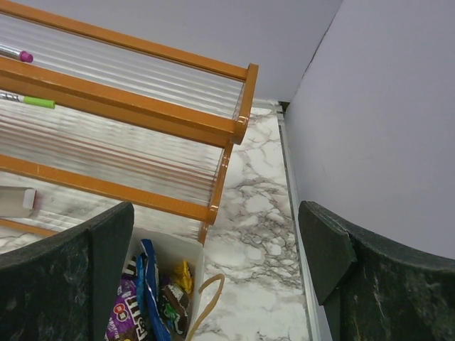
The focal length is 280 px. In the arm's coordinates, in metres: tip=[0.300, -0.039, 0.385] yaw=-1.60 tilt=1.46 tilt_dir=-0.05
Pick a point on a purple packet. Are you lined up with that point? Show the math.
Purple packet: pixel (126, 325)
Spot straight below the gripper: (185, 290)
Error right in the image ≈ -0.060 m
Error up in the image ≈ -0.042 m
Image right, in the arm's axes = (cos(yaw), sin(yaw)) = (cos(-1.60), sin(-1.60)) = (-0.029, -1.000)
Image up, in the arm's axes = (-sin(yaw), cos(yaw)) = (1.000, -0.029)
Move = error right * image right + error up * image up = -0.060 * (-0.029, -1.000) + (-0.042) * (1.000, -0.029) = (-0.040, 0.061) m
Goal = tip + move = (0.300, -0.039) + (-0.040, 0.061) = (0.260, 0.022) m
Distance to move = sqrt((-0.040)^2 + 0.061^2) = 0.073 m
Lined up (within 0.02 m)? 0.073 >= 0.02, so no
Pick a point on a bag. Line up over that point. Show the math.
Bag: pixel (173, 249)
Spot straight below the gripper: (185, 290)
Error right in the image ≈ -0.020 m
Error up in the image ≈ 0.044 m
Image right, in the arm's axes = (cos(yaw), sin(yaw)) = (cos(-1.60), sin(-1.60)) = (-0.029, -1.000)
Image up, in the arm's axes = (-sin(yaw), cos(yaw)) = (1.000, -0.029)
Move = error right * image right + error up * image up = -0.020 * (-0.029, -1.000) + 0.044 * (1.000, -0.029) = (0.045, 0.019) m
Goal = tip + move = (0.300, -0.039) + (0.045, 0.019) = (0.345, -0.020) m
Distance to move = sqrt(0.045^2 + 0.019^2) = 0.049 m
Lined up to begin with (within 0.02 m)? 0.049 >= 0.02, so no
